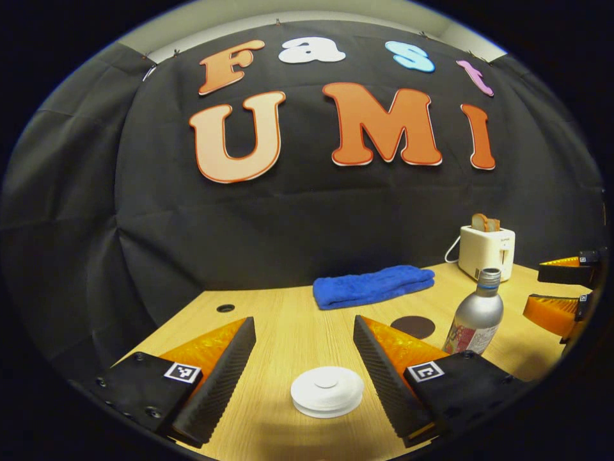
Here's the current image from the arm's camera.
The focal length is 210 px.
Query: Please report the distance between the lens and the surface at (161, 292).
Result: 59.9 centimeters
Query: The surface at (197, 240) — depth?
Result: 60.6 centimeters
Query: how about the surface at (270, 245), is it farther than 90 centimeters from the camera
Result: no
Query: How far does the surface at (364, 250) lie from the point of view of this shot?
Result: 62.1 centimeters
